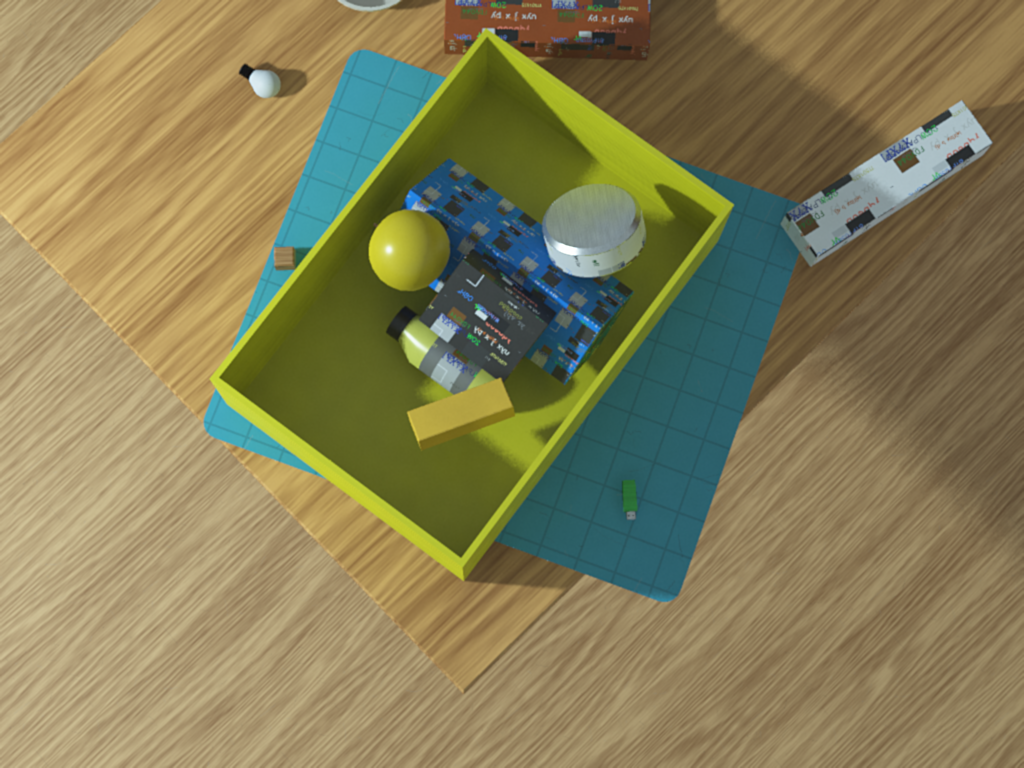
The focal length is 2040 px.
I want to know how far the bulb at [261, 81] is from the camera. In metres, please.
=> Roughly 1.83 m from the viewpoint.
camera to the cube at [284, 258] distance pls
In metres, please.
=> Somewhere near 1.81 m.
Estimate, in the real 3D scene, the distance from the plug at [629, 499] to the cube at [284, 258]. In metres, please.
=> Just about 0.37 m.
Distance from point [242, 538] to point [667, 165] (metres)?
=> Roughly 1.03 m in a straight line.
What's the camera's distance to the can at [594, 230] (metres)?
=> Looks like 1.71 m.
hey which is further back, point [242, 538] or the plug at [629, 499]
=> Point [242, 538], by depth.
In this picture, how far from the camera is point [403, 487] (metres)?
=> Its depth is about 1.79 m.
